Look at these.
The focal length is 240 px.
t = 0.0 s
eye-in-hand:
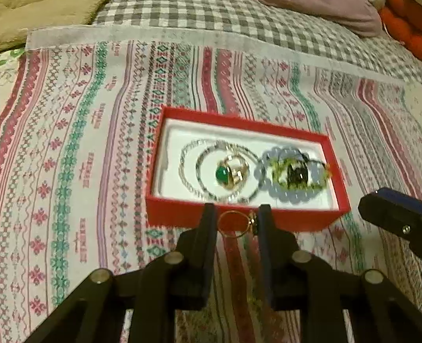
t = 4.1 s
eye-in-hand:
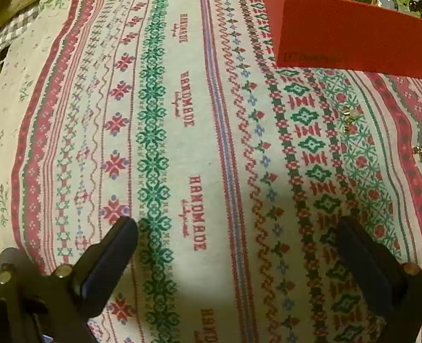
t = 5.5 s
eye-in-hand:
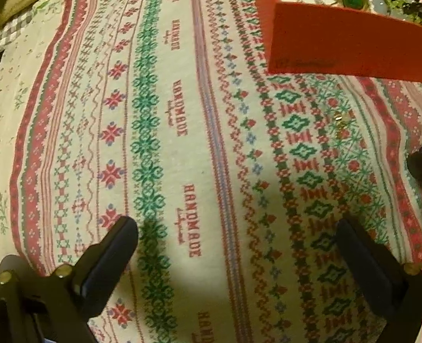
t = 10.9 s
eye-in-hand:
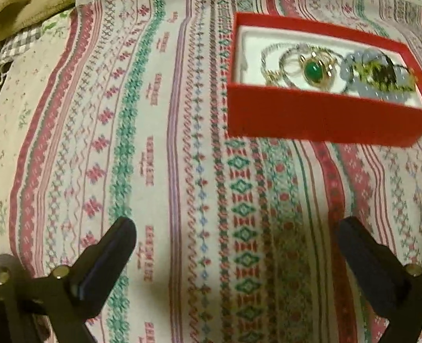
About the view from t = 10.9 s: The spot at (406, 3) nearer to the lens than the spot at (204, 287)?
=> No
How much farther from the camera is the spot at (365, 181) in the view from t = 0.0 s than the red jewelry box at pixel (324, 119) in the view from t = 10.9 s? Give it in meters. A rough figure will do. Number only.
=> 0.13
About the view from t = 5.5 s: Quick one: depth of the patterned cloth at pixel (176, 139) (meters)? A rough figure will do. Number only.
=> 0.15
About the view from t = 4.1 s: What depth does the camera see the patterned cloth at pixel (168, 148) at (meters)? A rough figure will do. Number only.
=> 0.14
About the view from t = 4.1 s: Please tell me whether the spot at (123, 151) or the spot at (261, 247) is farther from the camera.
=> spot at (123, 151)
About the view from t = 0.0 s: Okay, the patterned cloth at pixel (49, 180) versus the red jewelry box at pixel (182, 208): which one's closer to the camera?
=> red jewelry box
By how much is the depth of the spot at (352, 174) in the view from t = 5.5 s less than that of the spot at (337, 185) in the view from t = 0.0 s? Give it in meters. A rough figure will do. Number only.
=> 0.09
